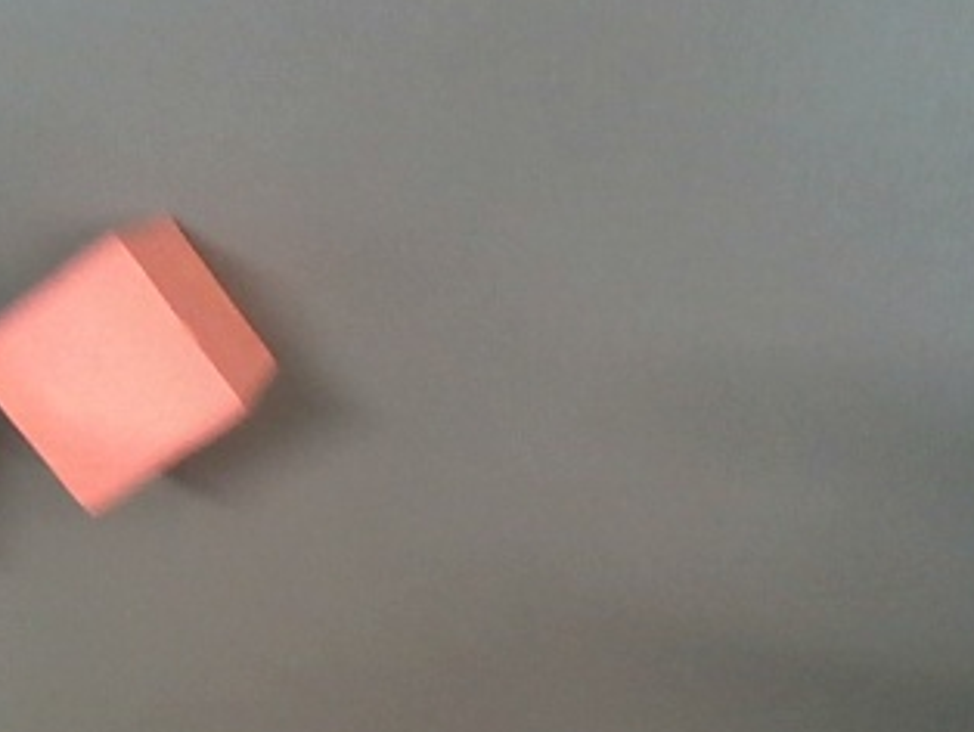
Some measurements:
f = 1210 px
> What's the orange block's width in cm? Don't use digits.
Eight centimetres
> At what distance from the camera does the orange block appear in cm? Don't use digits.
Thirty-five centimetres
